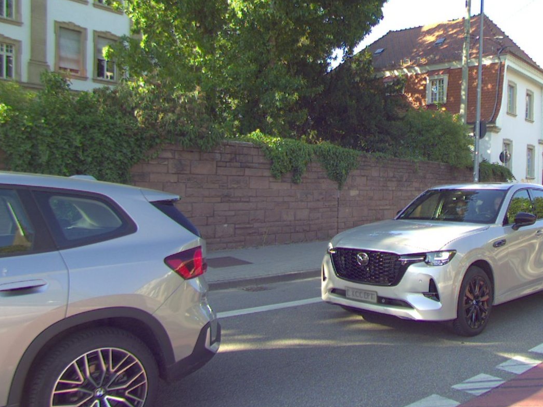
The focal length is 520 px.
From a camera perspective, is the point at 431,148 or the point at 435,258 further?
the point at 431,148

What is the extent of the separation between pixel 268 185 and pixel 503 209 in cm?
716

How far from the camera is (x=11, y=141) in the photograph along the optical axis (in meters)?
9.29

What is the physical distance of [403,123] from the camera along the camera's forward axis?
17532mm

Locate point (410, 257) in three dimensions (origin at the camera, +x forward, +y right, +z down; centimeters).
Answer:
(513, 141, 53)

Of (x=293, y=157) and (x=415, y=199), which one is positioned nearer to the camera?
(x=415, y=199)

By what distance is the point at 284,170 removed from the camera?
41.9 feet

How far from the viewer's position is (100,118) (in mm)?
10016

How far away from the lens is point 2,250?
3028mm

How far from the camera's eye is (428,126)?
771 inches

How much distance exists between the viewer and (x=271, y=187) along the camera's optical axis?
12690 mm

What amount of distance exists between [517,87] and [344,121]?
1448cm

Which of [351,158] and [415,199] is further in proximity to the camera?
[351,158]

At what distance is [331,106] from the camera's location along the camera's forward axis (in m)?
18.0

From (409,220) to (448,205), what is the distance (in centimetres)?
196

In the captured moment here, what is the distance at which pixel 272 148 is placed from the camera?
1251 centimetres

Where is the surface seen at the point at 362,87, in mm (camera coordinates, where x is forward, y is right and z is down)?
(18068, 3251, -3992)

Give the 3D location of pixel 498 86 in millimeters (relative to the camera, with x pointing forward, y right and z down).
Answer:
(24466, 11241, -5611)

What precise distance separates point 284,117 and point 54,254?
44.0 ft

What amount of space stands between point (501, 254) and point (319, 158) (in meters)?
8.38

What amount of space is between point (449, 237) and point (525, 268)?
1552 mm

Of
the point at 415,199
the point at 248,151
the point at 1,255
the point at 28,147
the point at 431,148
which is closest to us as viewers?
the point at 1,255

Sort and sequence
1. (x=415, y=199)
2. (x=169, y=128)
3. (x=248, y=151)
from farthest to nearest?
(x=248, y=151), (x=169, y=128), (x=415, y=199)
